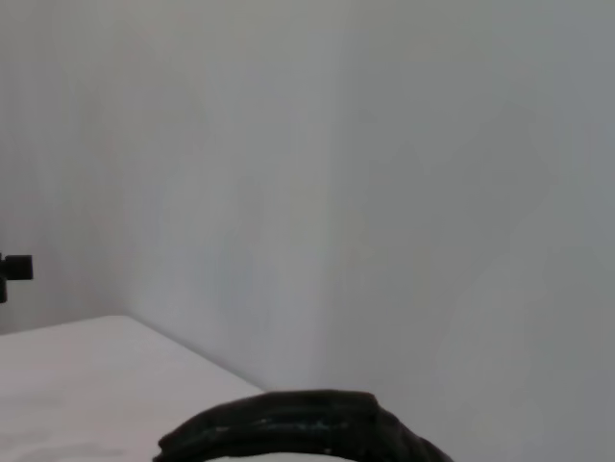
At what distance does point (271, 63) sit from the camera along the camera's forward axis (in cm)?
59.3

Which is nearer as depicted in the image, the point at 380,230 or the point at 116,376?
the point at 380,230

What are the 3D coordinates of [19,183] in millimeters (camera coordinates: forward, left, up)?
(1137, 570, 95)

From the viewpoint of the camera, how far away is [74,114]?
0.933m

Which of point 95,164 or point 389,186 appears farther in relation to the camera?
point 95,164

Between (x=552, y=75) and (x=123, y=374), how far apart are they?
54.6 cm

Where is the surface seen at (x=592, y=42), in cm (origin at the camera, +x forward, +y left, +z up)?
(37.9, -18.0, 12.2)

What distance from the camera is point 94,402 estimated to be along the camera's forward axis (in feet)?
2.002

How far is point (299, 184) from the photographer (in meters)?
0.591

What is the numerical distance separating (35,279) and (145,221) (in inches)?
18.49

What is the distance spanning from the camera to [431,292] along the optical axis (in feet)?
1.618

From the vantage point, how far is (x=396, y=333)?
526 millimetres

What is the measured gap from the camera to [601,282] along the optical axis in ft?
1.294

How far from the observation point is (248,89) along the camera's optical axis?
625 mm

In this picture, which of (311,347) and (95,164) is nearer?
(311,347)

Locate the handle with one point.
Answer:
(299, 423)

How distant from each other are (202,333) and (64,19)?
542 mm
